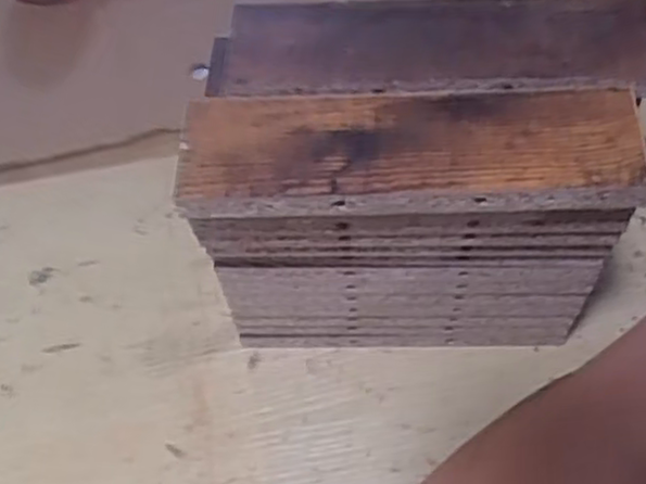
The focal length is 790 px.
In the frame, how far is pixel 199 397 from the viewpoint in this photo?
52.7cm

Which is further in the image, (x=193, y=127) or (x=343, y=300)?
(x=343, y=300)

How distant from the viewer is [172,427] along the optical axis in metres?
0.52

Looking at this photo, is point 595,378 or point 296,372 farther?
point 296,372

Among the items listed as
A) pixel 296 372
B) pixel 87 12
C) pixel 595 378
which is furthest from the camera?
pixel 87 12

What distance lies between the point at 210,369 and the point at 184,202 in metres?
0.20

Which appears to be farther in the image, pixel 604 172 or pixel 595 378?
pixel 604 172

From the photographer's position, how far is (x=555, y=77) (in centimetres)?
38.3

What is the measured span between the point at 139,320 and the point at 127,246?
2.63 inches

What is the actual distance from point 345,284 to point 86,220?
0.25 metres

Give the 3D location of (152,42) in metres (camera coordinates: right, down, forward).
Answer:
(-0.166, -0.194, 0.788)

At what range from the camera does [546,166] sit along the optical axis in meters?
0.36

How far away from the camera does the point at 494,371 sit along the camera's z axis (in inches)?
20.43

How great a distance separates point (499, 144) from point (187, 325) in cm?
28.3

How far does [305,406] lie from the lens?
0.52 m

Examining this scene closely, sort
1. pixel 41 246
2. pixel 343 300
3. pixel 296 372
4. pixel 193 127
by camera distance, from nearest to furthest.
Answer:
pixel 193 127 < pixel 343 300 < pixel 296 372 < pixel 41 246

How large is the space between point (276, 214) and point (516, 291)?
0.17 meters

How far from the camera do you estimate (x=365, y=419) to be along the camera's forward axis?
1.661ft

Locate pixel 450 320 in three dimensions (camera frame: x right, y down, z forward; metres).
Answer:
(0.080, 0.050, 0.496)

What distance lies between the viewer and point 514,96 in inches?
14.97

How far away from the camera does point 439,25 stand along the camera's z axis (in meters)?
0.40

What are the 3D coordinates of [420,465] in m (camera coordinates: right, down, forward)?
(0.061, 0.139, 0.489)

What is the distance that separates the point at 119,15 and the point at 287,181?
0.49 m
